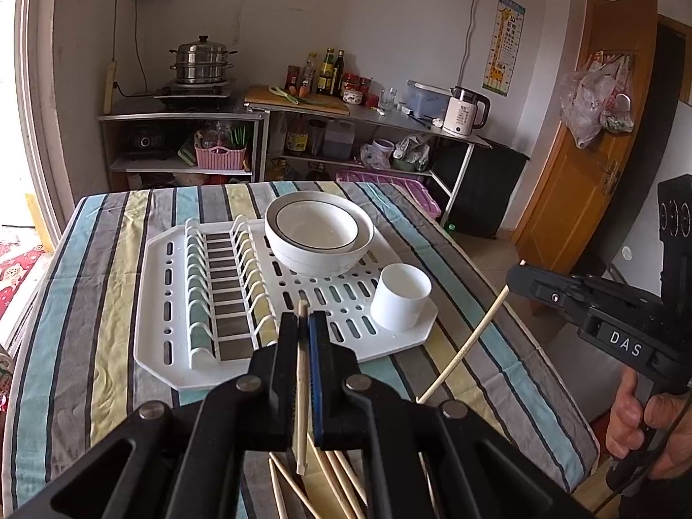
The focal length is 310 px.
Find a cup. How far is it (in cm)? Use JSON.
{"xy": [400, 304], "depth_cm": 35.1}
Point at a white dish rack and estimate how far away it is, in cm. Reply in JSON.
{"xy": [213, 288], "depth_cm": 40.6}
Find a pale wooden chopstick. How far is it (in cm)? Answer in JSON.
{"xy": [298, 492], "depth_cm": 21.5}
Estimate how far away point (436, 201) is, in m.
1.673
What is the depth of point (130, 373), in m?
0.287
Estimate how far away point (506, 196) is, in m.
1.797
